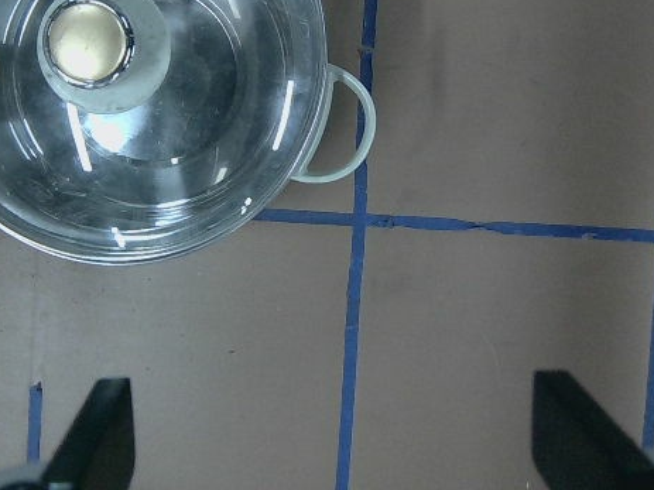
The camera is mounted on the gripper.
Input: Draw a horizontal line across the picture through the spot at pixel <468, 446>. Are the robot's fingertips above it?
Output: yes
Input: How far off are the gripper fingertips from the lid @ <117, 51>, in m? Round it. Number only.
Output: 0.21
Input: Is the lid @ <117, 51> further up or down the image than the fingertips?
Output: up
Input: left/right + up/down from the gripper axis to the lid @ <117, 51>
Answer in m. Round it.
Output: left: 0.09, up: 0.09
